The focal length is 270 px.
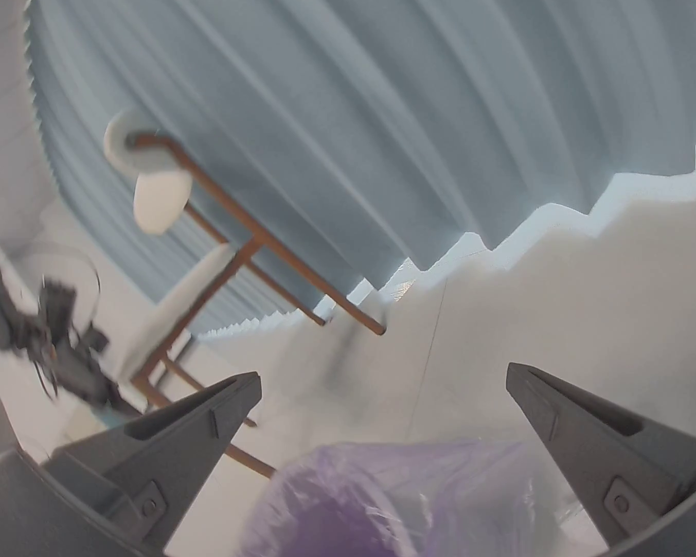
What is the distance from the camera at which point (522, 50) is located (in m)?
0.233

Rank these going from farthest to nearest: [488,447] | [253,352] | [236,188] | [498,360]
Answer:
[253,352]
[236,188]
[498,360]
[488,447]

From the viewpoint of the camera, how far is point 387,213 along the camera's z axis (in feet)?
1.942

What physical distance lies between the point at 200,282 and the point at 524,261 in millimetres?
652

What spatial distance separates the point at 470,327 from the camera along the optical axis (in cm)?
49.2

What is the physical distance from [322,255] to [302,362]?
1.227ft

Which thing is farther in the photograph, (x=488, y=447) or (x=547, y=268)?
(x=547, y=268)

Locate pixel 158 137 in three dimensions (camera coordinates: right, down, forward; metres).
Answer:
(-0.393, -0.268, 0.438)

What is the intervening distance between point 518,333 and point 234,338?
6.096 feet

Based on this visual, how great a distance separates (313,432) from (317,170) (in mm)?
667

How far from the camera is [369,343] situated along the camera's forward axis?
0.715 meters

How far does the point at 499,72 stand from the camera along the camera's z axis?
31.4cm

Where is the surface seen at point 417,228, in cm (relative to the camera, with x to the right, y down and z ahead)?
(16.6, -11.9, 61.5)

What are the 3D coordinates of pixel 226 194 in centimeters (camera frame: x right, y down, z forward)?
(-26.5, -17.2, 53.3)

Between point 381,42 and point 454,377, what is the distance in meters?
0.595

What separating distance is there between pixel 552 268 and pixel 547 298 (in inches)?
2.69

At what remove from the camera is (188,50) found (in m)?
0.504

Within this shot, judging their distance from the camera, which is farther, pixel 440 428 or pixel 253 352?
pixel 253 352

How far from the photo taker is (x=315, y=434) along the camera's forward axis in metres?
0.625

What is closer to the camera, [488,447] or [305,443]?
[488,447]

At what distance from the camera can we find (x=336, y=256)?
868 mm

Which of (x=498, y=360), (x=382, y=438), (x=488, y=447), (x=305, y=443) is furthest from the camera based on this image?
(x=305, y=443)

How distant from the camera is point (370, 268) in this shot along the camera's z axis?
77.7 cm
